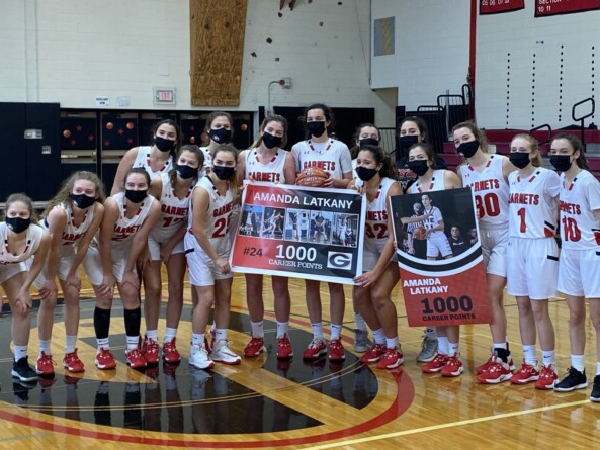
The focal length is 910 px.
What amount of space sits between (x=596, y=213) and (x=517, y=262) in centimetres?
61

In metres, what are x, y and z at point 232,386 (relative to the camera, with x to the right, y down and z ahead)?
(-0.43, 1.04, 5.82)

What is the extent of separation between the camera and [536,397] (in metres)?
5.53

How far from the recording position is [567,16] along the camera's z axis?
16108 millimetres

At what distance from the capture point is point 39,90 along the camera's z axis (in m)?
17.8

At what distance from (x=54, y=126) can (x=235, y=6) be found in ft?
14.7

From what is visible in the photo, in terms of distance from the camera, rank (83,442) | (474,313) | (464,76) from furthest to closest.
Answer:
(464,76) > (474,313) > (83,442)

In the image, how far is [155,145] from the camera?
21.9ft

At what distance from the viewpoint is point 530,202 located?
18.4 ft

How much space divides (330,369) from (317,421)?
3.95 ft

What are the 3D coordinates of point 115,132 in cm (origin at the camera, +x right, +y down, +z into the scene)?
(-378, -189, 1875)

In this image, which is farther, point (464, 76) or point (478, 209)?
point (464, 76)

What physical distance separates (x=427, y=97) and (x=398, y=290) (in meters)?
10.4

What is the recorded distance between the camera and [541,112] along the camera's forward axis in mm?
16630

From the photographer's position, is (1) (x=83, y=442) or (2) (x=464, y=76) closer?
(1) (x=83, y=442)

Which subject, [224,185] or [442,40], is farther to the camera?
[442,40]

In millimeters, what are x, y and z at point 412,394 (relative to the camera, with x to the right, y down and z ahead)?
(703, 1064, 5670)

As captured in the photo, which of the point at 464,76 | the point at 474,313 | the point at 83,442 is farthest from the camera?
the point at 464,76

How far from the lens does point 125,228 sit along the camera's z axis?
20.2ft

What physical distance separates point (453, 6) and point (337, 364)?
13540 millimetres

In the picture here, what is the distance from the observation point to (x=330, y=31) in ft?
67.5

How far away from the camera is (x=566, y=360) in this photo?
6.45 m

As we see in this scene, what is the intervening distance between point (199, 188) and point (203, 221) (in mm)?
233
